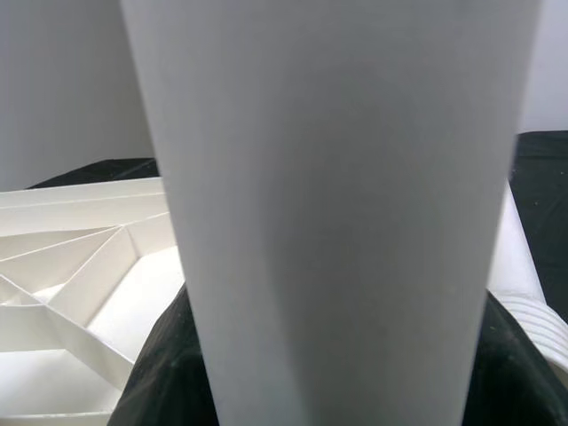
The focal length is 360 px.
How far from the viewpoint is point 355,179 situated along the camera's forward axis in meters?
0.047

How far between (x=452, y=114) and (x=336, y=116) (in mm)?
14

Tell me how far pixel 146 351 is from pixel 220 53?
0.049 meters

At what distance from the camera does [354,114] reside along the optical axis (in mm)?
45

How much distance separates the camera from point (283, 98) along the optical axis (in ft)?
0.149

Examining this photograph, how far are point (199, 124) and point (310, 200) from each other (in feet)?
0.060

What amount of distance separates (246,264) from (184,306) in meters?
0.019

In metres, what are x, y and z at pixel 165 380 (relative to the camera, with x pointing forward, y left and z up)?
(0.056, 0.018, -0.027)

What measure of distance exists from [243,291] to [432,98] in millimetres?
38

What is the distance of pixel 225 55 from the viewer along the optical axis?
45mm

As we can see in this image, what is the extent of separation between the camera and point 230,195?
0.051 metres

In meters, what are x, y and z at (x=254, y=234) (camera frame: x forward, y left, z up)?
(0.052, 0.004, -0.004)

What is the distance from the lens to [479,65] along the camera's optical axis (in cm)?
4.3

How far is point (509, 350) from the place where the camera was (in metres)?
0.061

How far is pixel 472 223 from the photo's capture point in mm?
51

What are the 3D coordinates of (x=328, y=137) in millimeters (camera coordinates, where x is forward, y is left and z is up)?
(46, -6, 9)

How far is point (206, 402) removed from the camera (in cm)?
6.1

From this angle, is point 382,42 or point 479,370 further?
point 479,370

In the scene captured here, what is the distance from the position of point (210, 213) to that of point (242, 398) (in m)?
0.033
